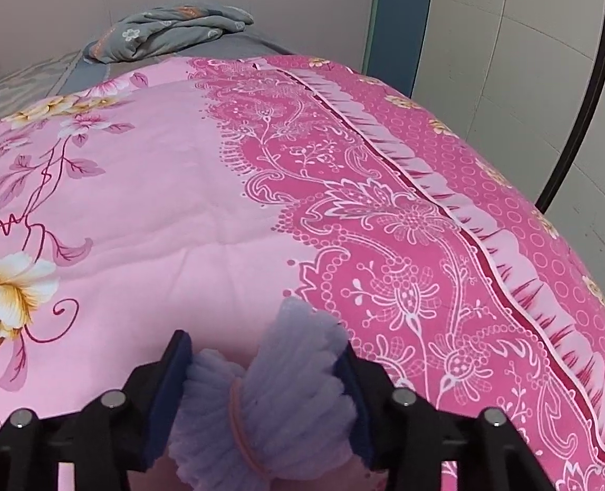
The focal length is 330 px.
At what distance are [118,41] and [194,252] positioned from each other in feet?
2.646

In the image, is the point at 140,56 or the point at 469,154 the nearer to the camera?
the point at 469,154

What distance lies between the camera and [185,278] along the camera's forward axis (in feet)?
0.497

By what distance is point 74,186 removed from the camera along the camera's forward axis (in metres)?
0.199

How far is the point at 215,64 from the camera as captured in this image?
48.5cm

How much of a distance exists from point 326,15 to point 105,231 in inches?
60.85

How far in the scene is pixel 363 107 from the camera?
0.360 metres

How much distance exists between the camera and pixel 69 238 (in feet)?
0.531

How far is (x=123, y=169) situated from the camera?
8.60 inches

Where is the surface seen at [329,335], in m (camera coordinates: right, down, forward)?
(0.009, 0.027, 0.094)

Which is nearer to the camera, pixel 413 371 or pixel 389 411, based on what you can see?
pixel 389 411

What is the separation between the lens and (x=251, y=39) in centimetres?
82.7

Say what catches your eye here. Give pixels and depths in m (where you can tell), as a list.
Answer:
- pink quilt [152,192]: 0.201 m
- purple foam net [257,419]

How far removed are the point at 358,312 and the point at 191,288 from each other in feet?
0.267

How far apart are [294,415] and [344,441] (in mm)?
17

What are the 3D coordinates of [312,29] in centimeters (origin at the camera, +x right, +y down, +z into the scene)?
(8.3, -101.8, 128.4)

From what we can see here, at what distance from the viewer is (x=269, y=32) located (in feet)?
4.051

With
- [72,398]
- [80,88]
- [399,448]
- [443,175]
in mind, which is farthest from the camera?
[80,88]
